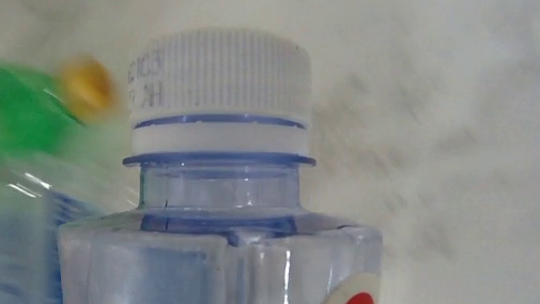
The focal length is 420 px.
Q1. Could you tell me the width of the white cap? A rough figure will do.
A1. 0.02 m

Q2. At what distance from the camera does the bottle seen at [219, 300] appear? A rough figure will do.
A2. 0.06 m

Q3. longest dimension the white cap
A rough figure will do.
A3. 0.03 m

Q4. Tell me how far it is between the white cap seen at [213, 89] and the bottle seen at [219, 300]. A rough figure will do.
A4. 0.03 m

